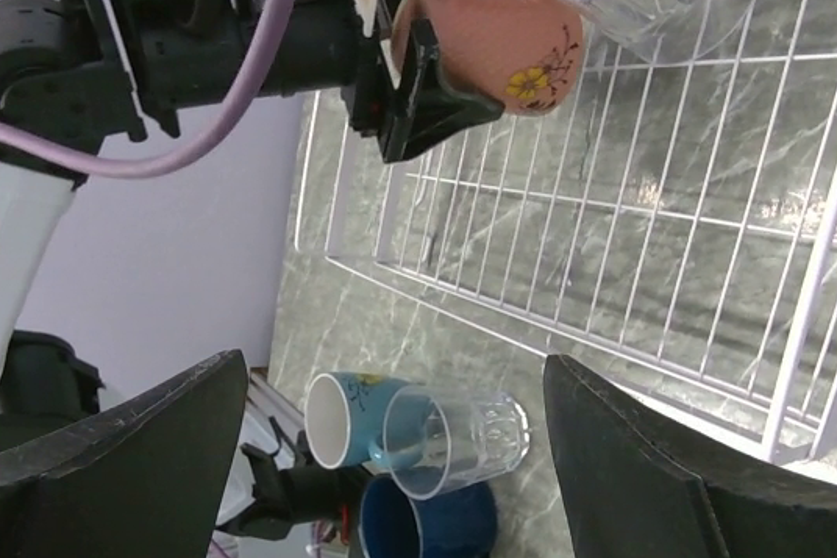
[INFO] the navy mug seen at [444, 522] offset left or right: 29 mm to the right
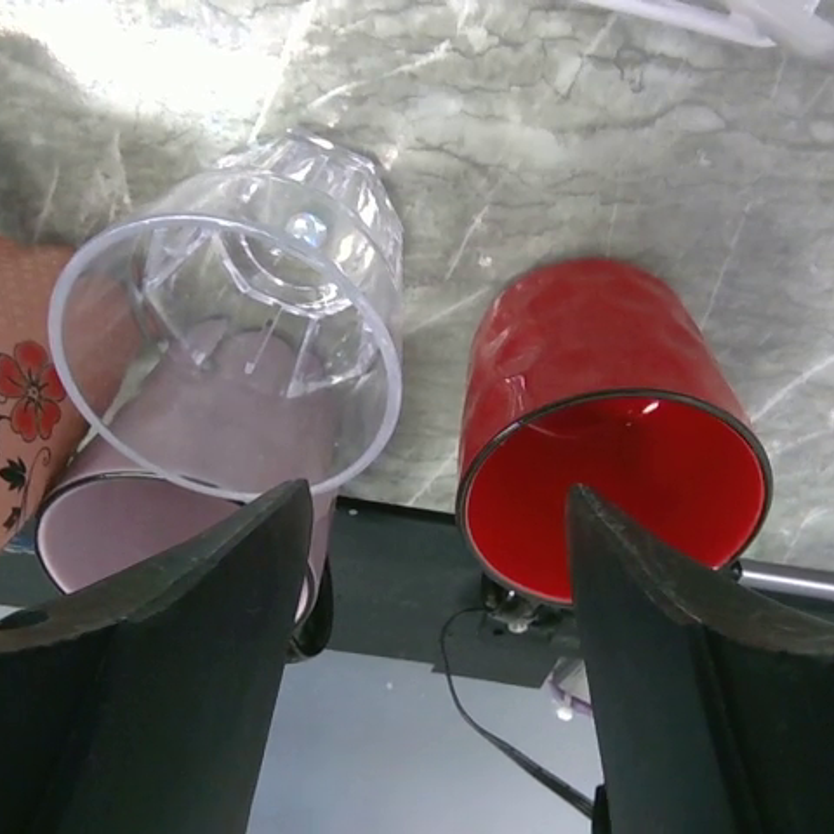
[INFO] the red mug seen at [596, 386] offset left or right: 40 mm to the right
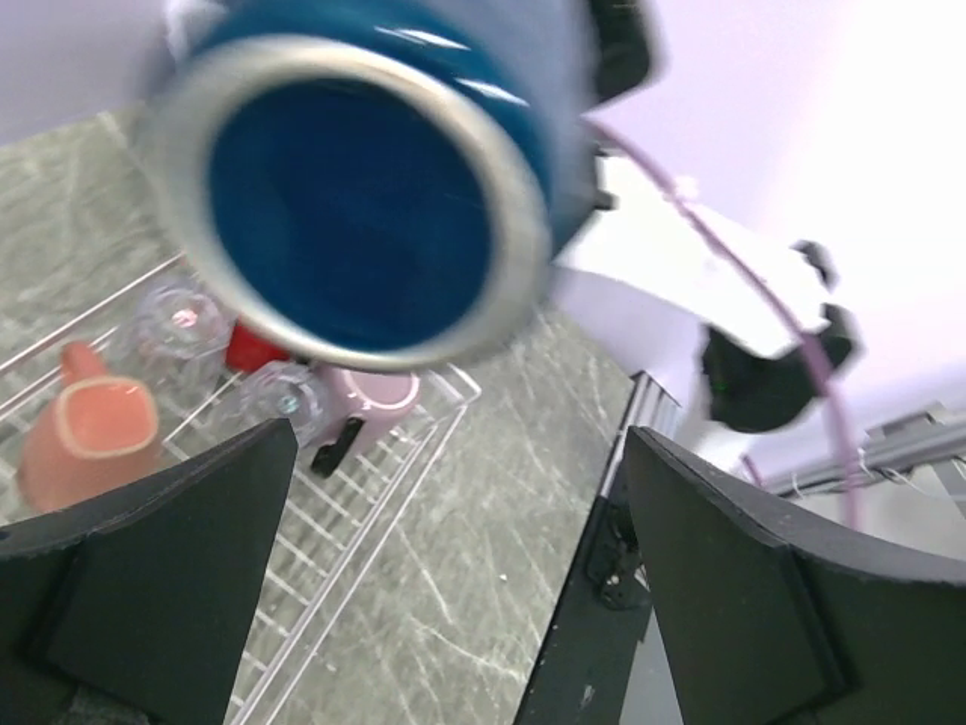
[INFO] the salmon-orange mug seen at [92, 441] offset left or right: 216 mm to the left
